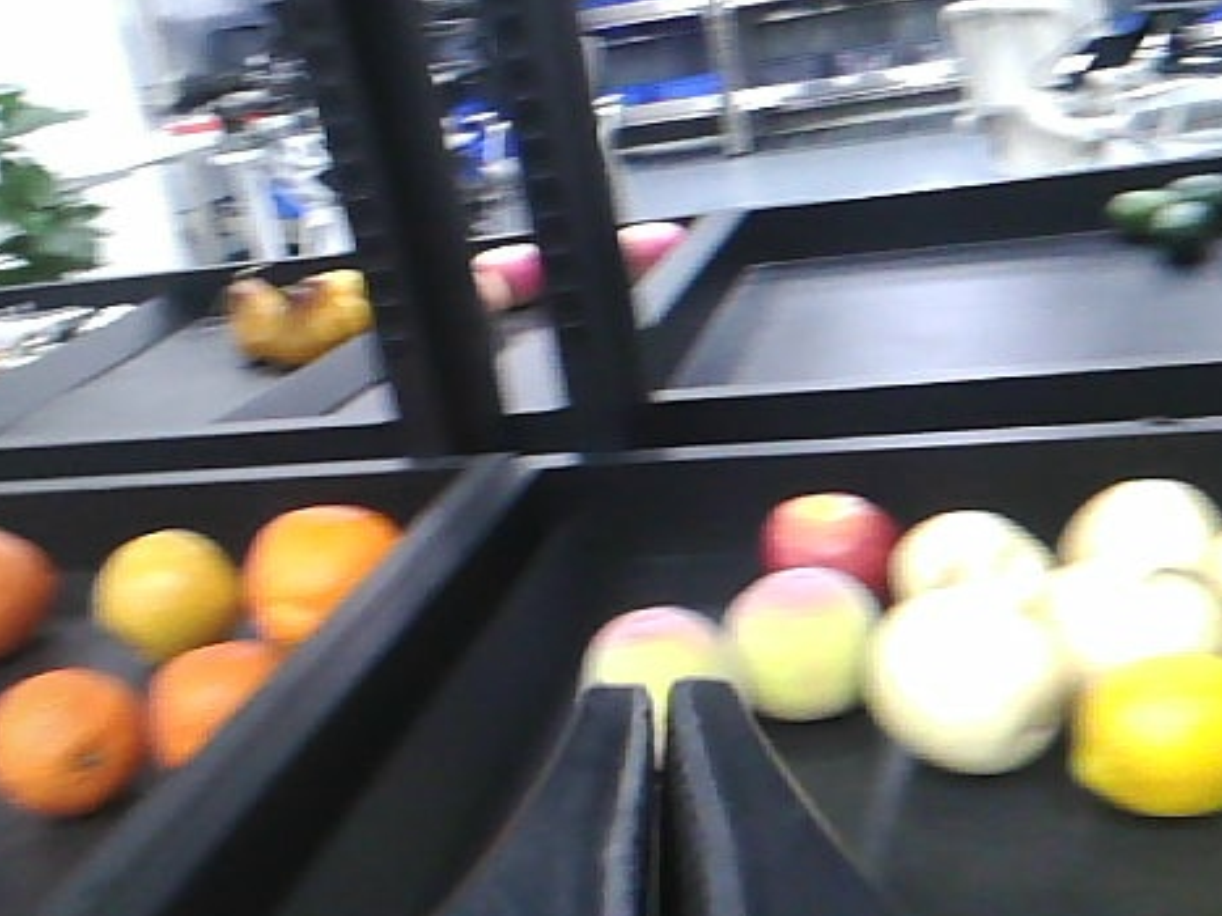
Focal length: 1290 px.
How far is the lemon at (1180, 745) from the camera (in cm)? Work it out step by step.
True size ≈ 6.6 cm
Edge pixels: (1180, 655), (1180, 815)
Size in the image = 815 - 655 = 160 px
Depth = focal length · true size / size in the image = 1290 · 6.6 / 160 = 53.2 cm
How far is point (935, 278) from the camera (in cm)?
142.6
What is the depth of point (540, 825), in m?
0.091
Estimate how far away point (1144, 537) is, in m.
0.660
